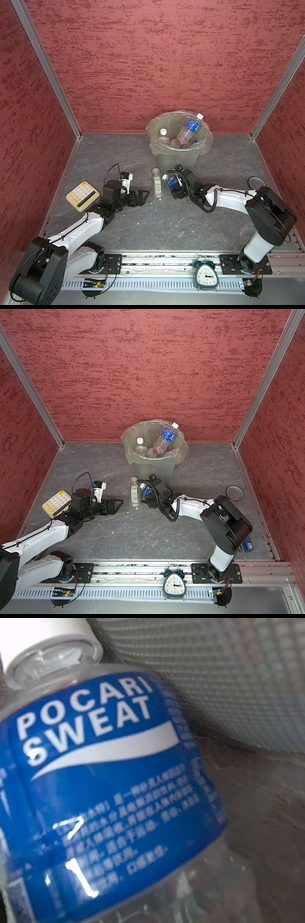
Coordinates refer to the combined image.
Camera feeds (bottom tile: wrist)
Could you estimate how far the blue-labelled bottle near (96, 794) is from the camera? Use meters. Answer in a sentence. -> The camera sees the blue-labelled bottle near (96, 794) at a depth of 0.080 metres.
What's the spatial distance between the surface at (290, 789) and the surface at (36, 849)? Use meters. Answer in a sentence. -> The distance separating the surface at (290, 789) and the surface at (36, 849) is roughly 0.106 metres.
Distance, the surface at (198, 807) to the blue-labelled bottle near (96, 794)? Use meters. Answer in a sentence. -> A string stretched from the surface at (198, 807) to the blue-labelled bottle near (96, 794) would measure 0.026 metres.
Please report the distance between the lens and the surface at (78, 856). Use meters. Answer in a sentence. -> The surface at (78, 856) has a depth from the camera of 0.079 metres.
Is the surface at (251, 779) farther from the camera than the surface at (39, 721), or is it the other way around? Answer in a sentence. -> From the camera's viewpoint, the farther of the surface at (251, 779) and the surface at (39, 721) is the surface at (251, 779).
Which has the larger depth value, the surface at (36, 849) or the surface at (290, 789)? Answer in a sentence. -> Comparing the surface at (290, 789) and the surface at (36, 849), the more distant object is the surface at (290, 789).
Next, the distance between the surface at (251, 779) and the surface at (39, 721). Use meters. Answer in a sentence. -> The vector from the surface at (251, 779) to the surface at (39, 721) has a length of 0.095 metres.
depth from camera for the surface at (195, 764)
Use meters. Answer in a sentence. -> The distance from the camera to the surface at (195, 764) comes out to 0.096 metres.
